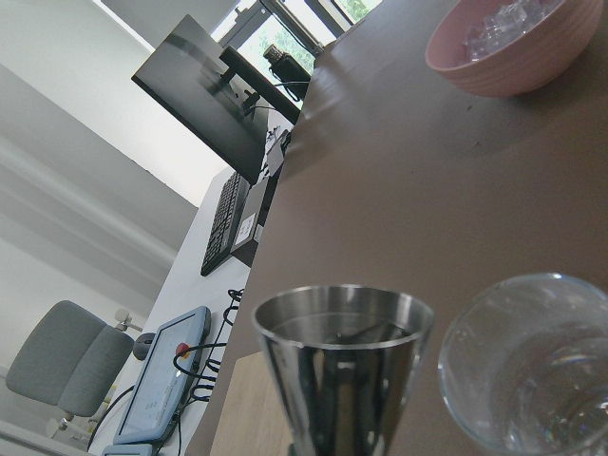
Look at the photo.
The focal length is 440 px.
Tell me the distance from the viewpoint to pixel [85, 296]. Use inches.
Answer:
roughly 99.5 inches
Distance from camera to pixel [500, 37]: does it exceed 10 inches? True or false?
Answer:
true
Pixel [597, 53] nearer to the lens than pixel [554, 18]? True or false?
Answer:
false
Does pixel [419, 136] or pixel [69, 323] sit farther from the camera?
Answer:
pixel [69, 323]
what is distance of pixel [231, 427] to the camera
Use inches.
Answer:
roughly 21.2 inches
Tell me how far it is between pixel [85, 296] and pixel [419, 136]. Use inches.
Answer:
roughly 95.0 inches
